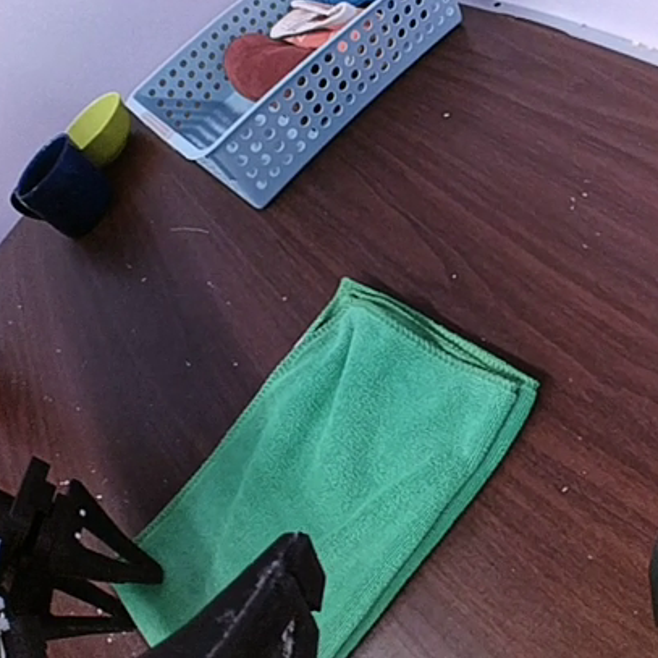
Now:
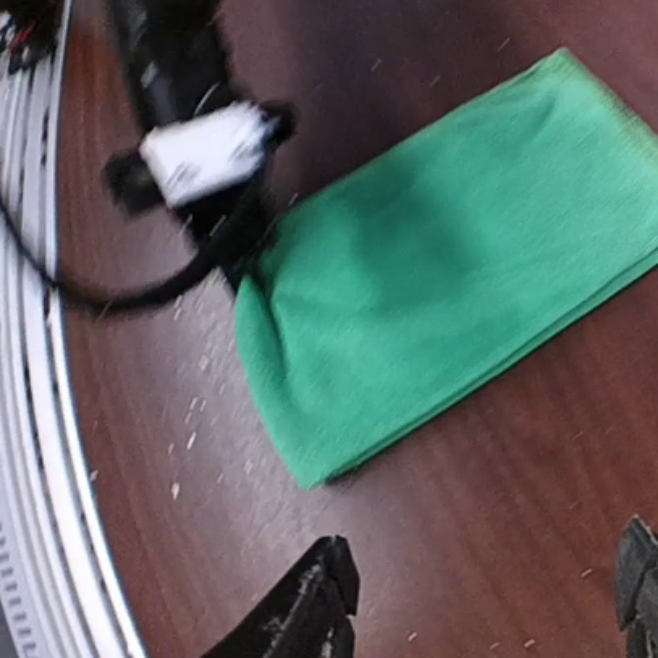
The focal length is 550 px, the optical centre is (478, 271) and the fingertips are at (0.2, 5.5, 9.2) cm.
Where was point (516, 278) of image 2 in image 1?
[350, 541]
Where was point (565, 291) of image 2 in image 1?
[396, 540]
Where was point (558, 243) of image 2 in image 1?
[382, 489]
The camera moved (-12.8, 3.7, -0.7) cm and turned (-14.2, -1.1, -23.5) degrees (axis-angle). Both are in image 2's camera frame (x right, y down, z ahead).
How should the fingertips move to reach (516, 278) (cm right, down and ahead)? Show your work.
Match in image 1: (350, 541)
Lens distortion: too large to triangulate
Depth ≈ 30.4 cm
Right of the camera = (x − centre x) × depth ÷ focal length = (516 − 478) × 30.4 ÷ 550 = 2.1 cm
Down from the camera = (y − centre y) × depth ÷ focal length = (278 − 271) × 30.4 ÷ 550 = 0.4 cm
Offset = (right, down, depth) − fingertips = (2.1, 0.4, 30.4) − (0.2, 5.5, 9.2) = (1.9, -5.1, 21.2) cm
Between the fingers? no
